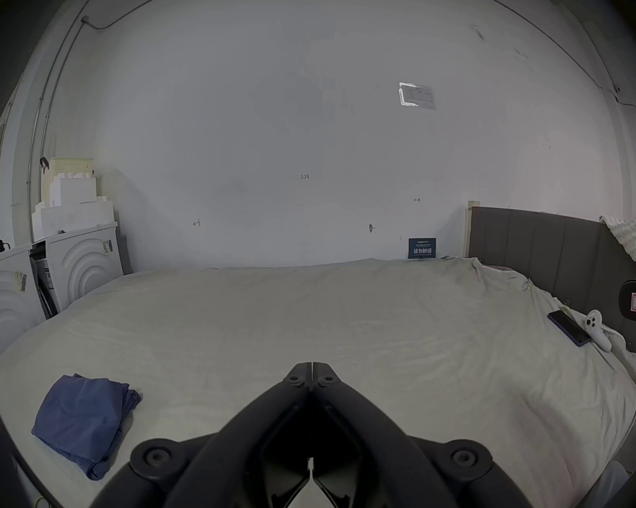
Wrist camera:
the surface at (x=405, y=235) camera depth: 117.8 cm
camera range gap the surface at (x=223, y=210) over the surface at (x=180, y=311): 55.1 cm
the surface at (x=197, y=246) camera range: 119.4 cm
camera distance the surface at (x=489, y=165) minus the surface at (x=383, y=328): 57.1 cm
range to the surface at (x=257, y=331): 50.8 cm
